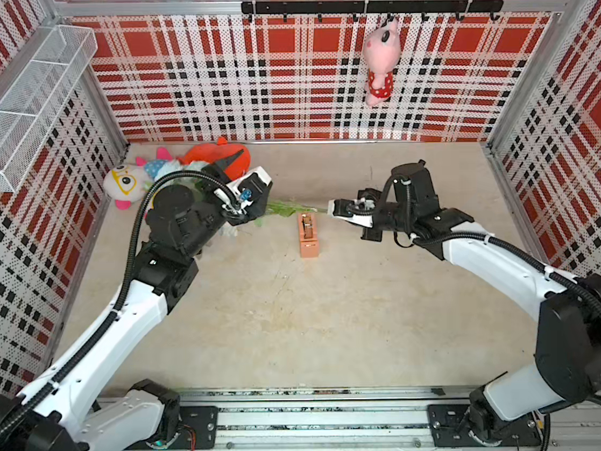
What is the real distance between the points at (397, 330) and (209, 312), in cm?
42.9
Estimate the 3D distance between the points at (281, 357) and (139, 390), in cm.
29.8
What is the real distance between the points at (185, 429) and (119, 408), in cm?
22.1
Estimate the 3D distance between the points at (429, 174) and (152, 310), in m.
0.48
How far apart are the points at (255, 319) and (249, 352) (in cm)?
7.1
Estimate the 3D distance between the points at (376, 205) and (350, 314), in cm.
29.3
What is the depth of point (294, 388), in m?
0.82
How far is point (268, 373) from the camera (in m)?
0.82
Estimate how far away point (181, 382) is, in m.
0.81
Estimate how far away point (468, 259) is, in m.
0.57
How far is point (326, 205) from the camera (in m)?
0.75
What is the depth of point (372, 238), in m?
0.77
